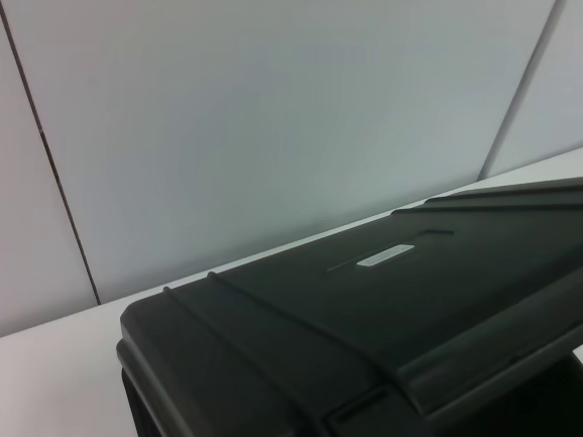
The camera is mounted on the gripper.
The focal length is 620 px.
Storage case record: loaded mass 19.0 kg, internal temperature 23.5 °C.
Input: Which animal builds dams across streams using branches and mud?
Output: The beaver
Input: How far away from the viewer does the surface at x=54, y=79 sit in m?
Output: 0.325 m
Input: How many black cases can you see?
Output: One
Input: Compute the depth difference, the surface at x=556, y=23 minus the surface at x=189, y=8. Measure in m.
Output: 0.148 m
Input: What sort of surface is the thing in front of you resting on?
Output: It appears to be on a plain white surface.
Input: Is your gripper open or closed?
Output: I can't tell, because my gripper isn't clearly visible in this view.
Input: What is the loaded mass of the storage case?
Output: 19.0 kg
